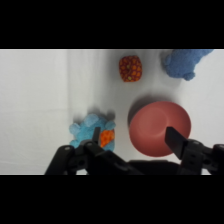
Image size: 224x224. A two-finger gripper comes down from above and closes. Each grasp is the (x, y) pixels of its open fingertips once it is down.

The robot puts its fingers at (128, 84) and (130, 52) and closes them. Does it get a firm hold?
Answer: Yes

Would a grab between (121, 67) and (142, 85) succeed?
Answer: No

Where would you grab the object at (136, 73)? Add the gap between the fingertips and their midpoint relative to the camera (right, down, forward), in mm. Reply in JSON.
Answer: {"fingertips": [[126, 84], [134, 52]], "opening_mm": 87, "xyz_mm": [50, -124, 337]}

